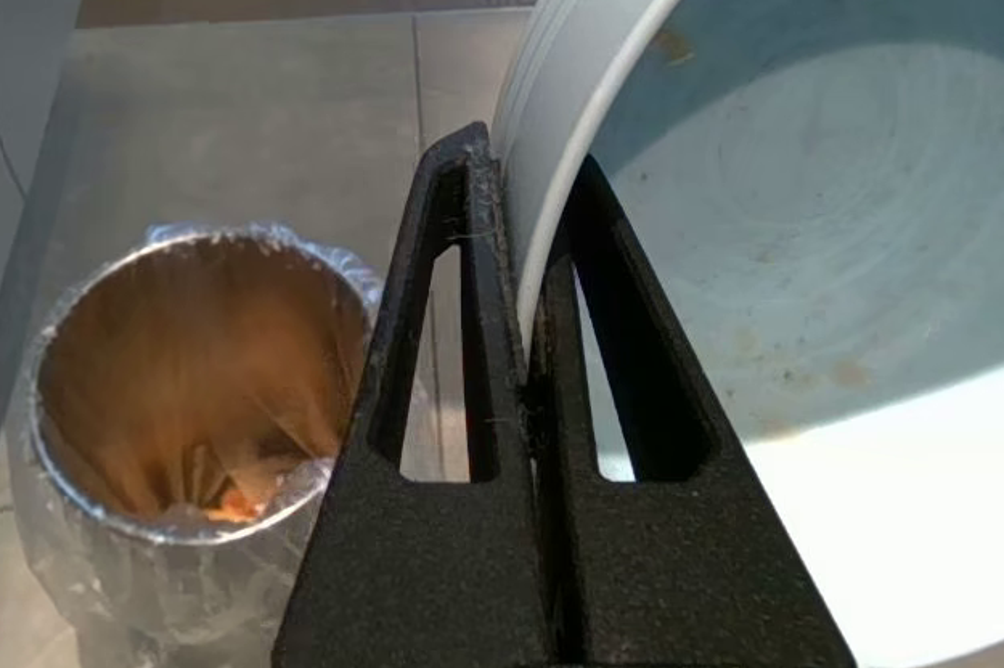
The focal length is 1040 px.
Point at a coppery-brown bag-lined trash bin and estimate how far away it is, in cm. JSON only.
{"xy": [196, 355], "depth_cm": 67.7}
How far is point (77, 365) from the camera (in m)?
0.61
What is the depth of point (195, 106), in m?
1.11
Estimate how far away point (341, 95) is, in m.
1.12
